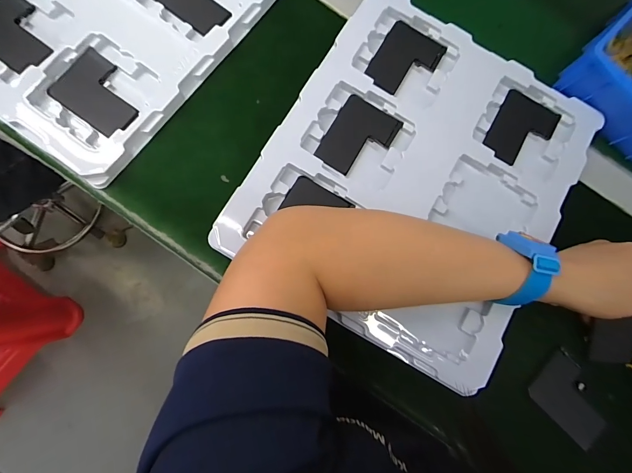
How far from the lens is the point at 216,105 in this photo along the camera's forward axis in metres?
0.323

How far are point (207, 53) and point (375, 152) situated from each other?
19.1 cm

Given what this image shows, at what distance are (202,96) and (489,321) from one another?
1.154ft

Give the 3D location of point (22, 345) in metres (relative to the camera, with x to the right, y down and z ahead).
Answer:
(-0.761, 0.284, 0.837)

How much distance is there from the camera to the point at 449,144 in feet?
1.038

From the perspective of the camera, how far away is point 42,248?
37.54 inches

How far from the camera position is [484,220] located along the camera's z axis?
1.045 ft

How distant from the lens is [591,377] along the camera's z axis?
30.1 cm

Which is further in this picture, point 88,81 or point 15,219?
point 15,219

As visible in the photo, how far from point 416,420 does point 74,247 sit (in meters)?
1.108

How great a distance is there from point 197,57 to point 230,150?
0.313 ft

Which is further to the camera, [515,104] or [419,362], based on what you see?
[515,104]

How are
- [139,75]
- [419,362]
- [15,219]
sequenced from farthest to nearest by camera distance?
[15,219] → [139,75] → [419,362]

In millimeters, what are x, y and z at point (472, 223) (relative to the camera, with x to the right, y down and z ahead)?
(156, -13, 316)

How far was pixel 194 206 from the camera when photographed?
30.1 cm

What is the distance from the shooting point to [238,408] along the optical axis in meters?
0.170

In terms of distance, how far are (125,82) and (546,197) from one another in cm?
42.8

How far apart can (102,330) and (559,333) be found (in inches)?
44.14

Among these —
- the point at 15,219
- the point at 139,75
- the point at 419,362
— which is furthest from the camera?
the point at 15,219

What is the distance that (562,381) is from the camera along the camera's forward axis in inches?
11.81

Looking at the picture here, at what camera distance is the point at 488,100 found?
1.076 feet

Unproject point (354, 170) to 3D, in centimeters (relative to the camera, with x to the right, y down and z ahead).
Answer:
(3.8, -6.4, 31.2)
